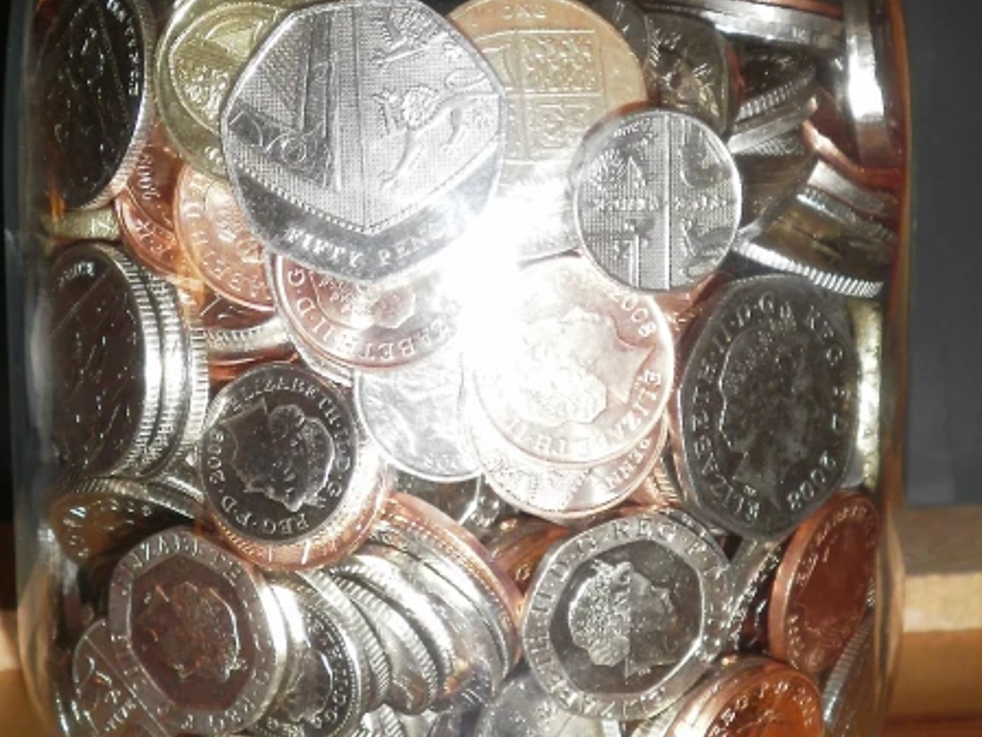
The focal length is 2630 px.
the silver coin at (364, 136) width estimate: 0.027 meters
the pile of coins at (460, 420) ↔ the silver coin at (364, 136) distance: 0.030 meters
viewer distance to the glass jar: 0.261 meters
